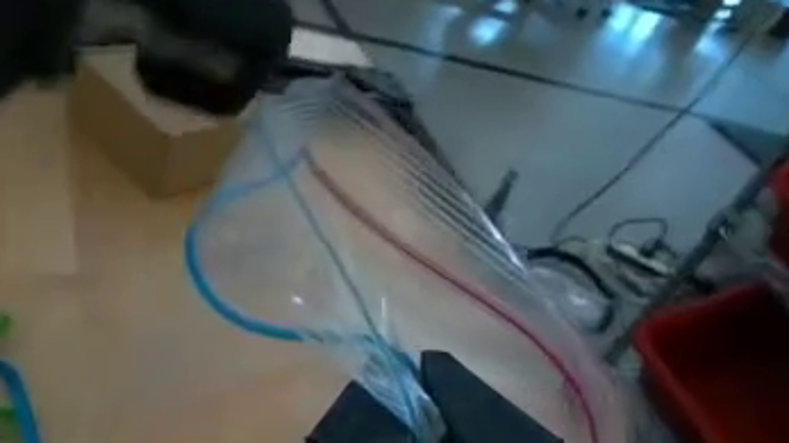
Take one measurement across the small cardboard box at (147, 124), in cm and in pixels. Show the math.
Physical span ≈ 11.8 cm
Opposite edges: (72, 89), (224, 160)
Apparent span = √((224 - 72)² + (160 - 89)²) = 168 px
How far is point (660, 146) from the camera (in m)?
3.306
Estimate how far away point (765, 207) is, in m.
1.143
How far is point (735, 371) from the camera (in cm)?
131.5
